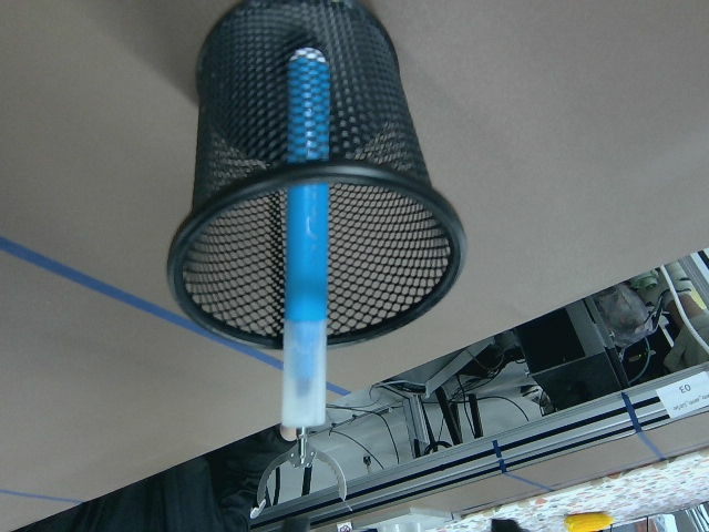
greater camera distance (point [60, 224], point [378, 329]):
Point [60, 224].
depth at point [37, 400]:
0.402 m.
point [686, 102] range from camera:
0.245 m.
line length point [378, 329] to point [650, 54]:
0.168 m.
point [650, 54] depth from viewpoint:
0.220 m.
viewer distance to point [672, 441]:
0.960 m.
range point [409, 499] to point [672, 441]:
0.522 m.
